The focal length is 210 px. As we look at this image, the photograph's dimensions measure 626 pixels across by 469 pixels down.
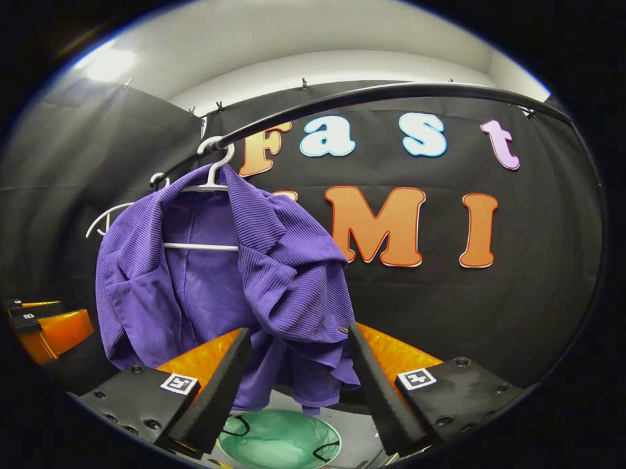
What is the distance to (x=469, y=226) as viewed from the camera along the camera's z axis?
2.041ft

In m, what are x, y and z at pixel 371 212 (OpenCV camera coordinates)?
(0.216, -0.094, 0.747)

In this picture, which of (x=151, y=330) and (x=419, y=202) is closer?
(x=151, y=330)

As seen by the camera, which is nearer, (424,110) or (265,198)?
(265,198)

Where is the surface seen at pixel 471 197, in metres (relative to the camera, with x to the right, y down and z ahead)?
(0.613, -0.166, 0.620)

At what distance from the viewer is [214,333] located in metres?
0.303

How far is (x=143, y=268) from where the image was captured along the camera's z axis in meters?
0.231

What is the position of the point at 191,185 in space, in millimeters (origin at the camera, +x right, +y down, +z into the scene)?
(-190, -90, 282)

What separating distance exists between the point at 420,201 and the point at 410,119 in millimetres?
431

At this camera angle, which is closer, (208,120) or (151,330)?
(151,330)

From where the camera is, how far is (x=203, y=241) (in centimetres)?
31.0

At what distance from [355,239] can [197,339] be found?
2.049ft

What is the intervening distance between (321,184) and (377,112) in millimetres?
476

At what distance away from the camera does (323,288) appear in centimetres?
30.0

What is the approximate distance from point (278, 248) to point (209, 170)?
0.601 ft

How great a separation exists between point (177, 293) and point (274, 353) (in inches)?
8.78

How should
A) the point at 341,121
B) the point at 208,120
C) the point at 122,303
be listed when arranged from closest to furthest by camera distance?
the point at 122,303 → the point at 341,121 → the point at 208,120

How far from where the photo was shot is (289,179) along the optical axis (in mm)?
850

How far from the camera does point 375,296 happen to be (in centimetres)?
74.2

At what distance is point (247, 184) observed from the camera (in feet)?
0.961

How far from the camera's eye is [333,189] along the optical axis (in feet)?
2.590

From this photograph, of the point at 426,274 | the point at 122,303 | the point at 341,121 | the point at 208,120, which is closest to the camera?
the point at 122,303

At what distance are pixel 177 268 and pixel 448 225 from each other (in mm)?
820
